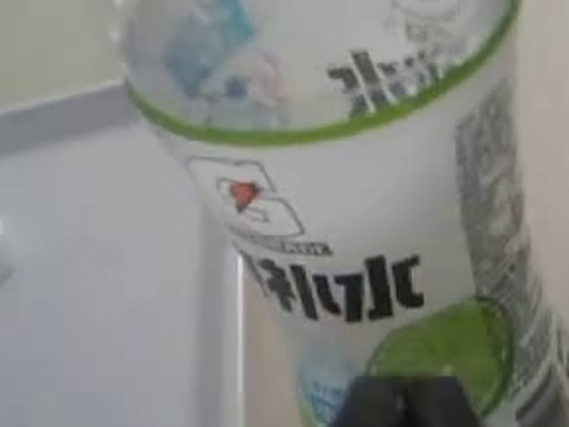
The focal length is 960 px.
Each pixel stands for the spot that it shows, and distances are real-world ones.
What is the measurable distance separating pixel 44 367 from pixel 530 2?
0.765 feet

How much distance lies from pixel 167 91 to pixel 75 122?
28.2 cm

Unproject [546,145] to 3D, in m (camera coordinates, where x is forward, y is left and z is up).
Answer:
(0.329, -0.091, 0.024)

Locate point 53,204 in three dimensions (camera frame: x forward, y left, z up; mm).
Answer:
(397, 90, 4)

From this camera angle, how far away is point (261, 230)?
0.168 metres

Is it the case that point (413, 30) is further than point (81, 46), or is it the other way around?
point (81, 46)

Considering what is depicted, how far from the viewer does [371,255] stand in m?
0.167

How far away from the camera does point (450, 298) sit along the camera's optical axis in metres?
0.179

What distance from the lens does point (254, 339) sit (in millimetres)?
315

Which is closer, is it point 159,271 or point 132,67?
point 132,67

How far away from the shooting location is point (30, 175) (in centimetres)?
41.5

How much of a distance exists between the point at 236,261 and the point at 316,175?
194 millimetres

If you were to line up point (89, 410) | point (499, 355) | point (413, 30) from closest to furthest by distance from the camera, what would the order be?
point (413, 30) < point (499, 355) < point (89, 410)

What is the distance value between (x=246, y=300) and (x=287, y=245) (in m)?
0.161

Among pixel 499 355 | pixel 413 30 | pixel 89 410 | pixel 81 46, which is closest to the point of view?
pixel 413 30

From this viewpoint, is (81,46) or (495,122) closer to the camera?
(495,122)

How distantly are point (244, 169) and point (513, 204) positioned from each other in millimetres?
54

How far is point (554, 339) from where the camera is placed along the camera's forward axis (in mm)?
208

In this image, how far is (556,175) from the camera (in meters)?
0.318

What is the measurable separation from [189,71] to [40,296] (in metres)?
0.224

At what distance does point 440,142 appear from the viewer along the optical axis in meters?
0.152

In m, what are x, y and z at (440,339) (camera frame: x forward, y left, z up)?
(0.185, -0.030, -0.025)

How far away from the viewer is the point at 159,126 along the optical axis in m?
0.159
